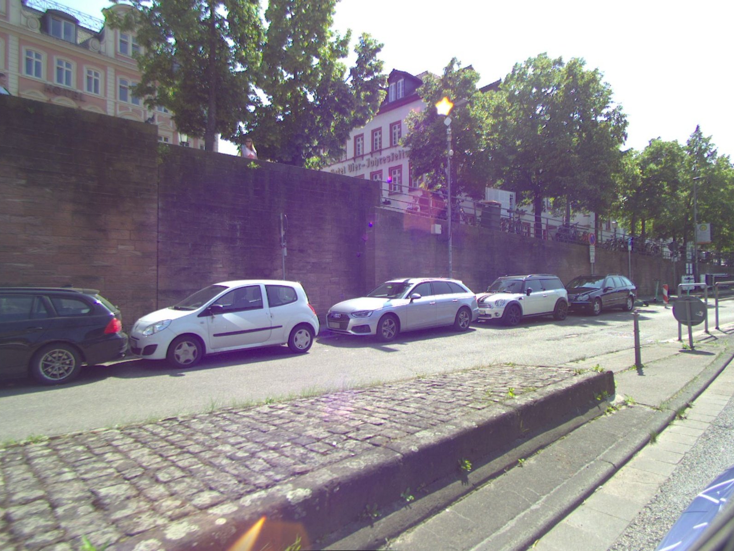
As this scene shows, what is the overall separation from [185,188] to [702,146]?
35.7m

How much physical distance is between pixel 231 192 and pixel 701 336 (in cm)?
1211

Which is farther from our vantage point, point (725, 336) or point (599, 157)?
point (599, 157)

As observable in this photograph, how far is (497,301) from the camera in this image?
13.8m

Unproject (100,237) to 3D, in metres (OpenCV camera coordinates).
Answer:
(-5.90, -0.80, 9.84)

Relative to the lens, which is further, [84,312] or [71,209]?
[71,209]

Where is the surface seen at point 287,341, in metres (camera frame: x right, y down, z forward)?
(-1.61, 1.29, 9.15)

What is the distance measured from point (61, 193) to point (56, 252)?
1.22m

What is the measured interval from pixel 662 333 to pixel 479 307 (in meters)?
4.54

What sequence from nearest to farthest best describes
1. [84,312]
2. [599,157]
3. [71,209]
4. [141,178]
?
[84,312], [71,209], [141,178], [599,157]

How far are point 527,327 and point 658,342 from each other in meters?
3.34

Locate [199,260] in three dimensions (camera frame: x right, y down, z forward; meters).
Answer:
(-4.20, -0.37, 11.24)

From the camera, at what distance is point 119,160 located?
10085mm

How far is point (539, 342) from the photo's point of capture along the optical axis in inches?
419

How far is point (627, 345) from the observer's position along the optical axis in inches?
410

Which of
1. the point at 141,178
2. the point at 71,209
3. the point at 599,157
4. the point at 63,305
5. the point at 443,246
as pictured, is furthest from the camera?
the point at 599,157

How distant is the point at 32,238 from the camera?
29.7 ft

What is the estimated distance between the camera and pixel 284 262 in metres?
12.8

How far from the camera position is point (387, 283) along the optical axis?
1262cm

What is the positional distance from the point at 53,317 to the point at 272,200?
6.82 m

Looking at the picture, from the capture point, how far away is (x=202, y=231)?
37.2 ft

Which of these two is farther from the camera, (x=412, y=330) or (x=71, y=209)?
(x=412, y=330)

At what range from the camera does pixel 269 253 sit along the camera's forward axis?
1249cm
